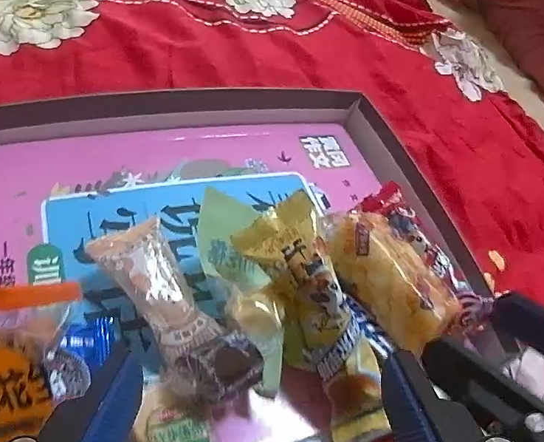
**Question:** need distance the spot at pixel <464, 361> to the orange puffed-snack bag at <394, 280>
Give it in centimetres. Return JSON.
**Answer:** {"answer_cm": 8.8}

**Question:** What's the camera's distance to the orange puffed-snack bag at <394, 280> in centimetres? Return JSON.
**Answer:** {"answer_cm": 22.2}

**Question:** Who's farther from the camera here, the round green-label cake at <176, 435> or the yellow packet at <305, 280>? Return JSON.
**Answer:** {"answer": "yellow packet"}

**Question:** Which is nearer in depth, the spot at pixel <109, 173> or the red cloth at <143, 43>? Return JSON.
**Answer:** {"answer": "spot at pixel <109, 173>"}

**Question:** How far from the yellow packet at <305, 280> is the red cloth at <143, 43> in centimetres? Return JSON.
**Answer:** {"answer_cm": 24.5}

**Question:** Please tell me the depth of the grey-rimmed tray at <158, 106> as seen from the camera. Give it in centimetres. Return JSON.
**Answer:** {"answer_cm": 28.3}

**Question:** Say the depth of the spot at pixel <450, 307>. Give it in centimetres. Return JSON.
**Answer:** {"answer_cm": 23.3}

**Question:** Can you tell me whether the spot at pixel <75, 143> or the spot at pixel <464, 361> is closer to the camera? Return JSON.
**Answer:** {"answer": "spot at pixel <464, 361>"}

